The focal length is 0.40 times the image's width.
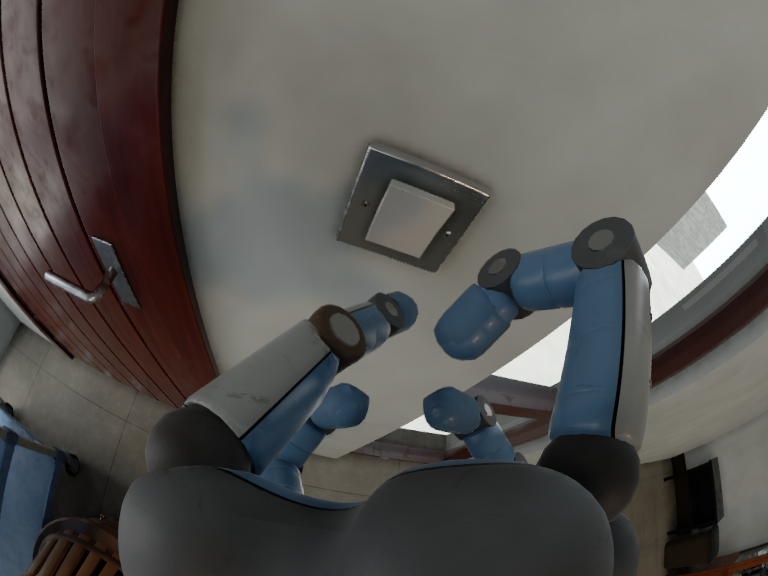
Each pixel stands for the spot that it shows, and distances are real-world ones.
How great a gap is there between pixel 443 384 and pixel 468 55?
411 millimetres

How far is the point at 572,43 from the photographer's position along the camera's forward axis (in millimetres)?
110

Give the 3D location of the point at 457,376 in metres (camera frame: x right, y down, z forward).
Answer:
(0.103, 0.124, 0.414)

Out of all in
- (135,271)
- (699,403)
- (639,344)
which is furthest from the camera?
(699,403)

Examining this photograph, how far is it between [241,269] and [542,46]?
12.04 inches

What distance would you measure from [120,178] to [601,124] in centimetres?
36.6

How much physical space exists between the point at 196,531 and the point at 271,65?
204 millimetres

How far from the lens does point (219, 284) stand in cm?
31.1

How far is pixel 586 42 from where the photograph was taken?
0.350 ft

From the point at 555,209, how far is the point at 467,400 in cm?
15.1

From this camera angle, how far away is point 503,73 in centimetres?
13.4

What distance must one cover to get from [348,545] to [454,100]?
7.50 inches

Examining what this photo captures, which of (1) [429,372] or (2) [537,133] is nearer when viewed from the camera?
(2) [537,133]

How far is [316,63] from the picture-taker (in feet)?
0.46

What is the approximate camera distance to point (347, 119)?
168 millimetres

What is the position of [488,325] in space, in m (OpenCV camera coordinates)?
(0.037, 0.013, 0.104)

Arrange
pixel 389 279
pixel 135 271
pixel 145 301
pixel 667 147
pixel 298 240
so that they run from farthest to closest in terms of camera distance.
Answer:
pixel 145 301 → pixel 135 271 → pixel 389 279 → pixel 298 240 → pixel 667 147

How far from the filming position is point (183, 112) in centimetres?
16.3

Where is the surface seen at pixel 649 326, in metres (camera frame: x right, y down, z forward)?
(0.063, 0.009, 0.054)

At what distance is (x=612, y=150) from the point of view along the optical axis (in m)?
0.15

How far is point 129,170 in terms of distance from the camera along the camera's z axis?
182 mm

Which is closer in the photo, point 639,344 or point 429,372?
point 639,344

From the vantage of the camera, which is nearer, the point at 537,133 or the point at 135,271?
the point at 537,133
